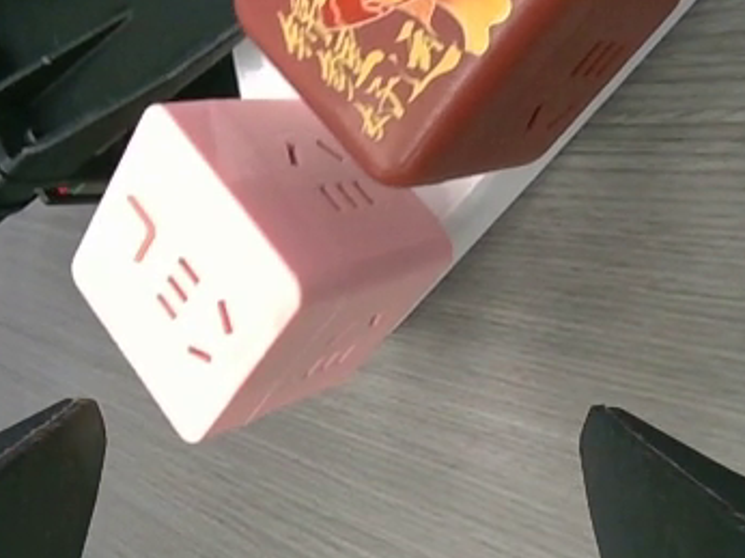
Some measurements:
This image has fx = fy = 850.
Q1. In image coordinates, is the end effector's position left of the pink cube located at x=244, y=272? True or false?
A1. False

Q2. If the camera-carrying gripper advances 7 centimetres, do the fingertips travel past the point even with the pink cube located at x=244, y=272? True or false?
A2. True

